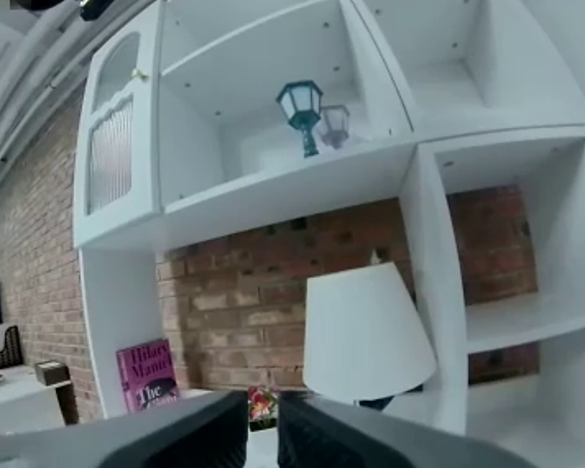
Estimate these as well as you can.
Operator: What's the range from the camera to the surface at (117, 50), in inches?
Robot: ~21.2 in
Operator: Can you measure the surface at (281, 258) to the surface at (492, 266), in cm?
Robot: ~51.9 cm
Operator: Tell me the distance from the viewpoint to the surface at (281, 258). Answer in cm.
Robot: ~65.5 cm
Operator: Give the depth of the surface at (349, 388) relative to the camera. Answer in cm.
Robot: ~28.7 cm
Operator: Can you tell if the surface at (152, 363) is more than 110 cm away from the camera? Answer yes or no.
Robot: no
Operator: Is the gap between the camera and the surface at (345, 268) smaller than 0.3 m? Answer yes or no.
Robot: no
